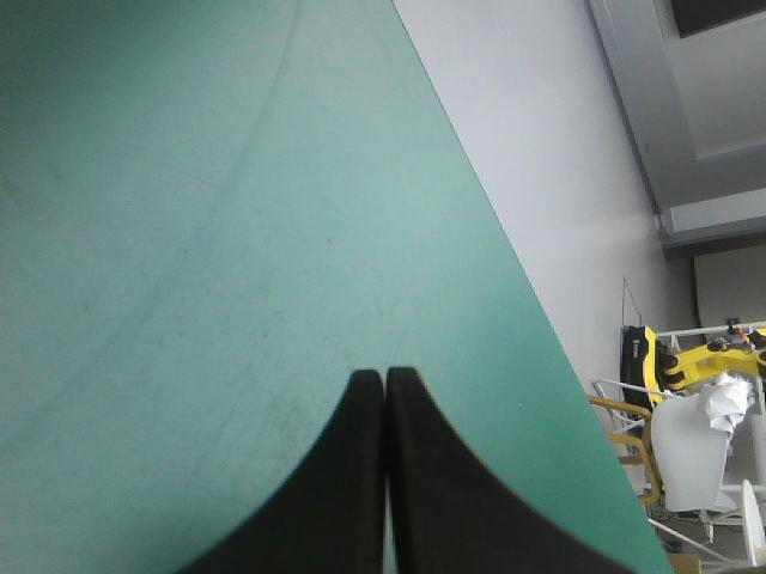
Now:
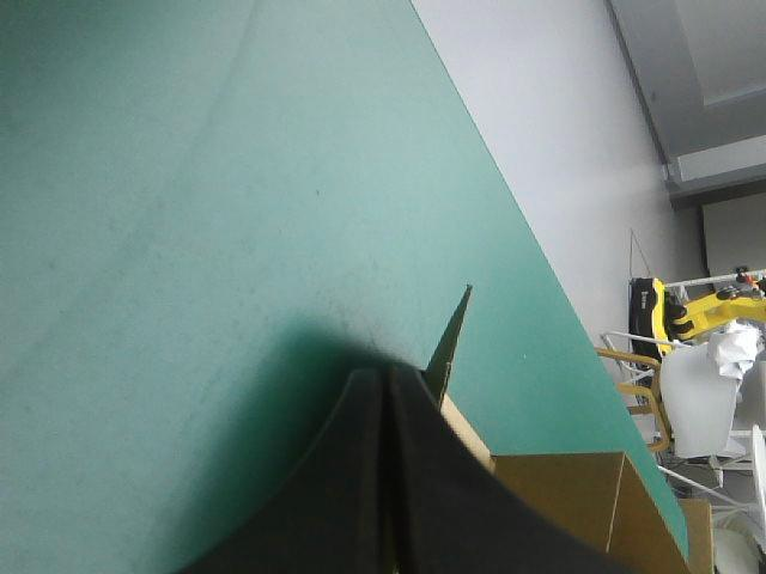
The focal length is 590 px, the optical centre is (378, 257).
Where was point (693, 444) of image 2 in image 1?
[683, 497]
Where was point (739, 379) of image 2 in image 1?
[729, 432]
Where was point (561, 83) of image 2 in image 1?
[558, 132]
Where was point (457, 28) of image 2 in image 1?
[458, 76]
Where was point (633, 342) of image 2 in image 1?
[625, 391]
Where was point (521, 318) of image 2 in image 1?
[517, 366]
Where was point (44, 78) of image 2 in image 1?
[89, 132]
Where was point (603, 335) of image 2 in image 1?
[595, 382]
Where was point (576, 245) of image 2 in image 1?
[569, 291]
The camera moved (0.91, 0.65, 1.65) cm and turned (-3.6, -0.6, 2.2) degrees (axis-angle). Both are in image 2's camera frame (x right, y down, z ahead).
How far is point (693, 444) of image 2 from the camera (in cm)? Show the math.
In image 1: (683, 497)
Lens distortion: small
With the camera's turn undone = (683, 497) rotated by (3.6, 0.6, -2.2) degrees = (692, 444)
Shift in x = 692 - 693 = -1 px, too small to triangulate
Depth: about 246.6 cm
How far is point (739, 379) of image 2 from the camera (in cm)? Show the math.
In image 1: (729, 432)
Lens distortion: small
With the camera's turn undone = (729, 432) rotated by (3.6, 0.6, -2.2) degrees = (738, 380)
Shift in x = 738 - 739 = -1 px, too small to triangulate
Depth: about 242.0 cm
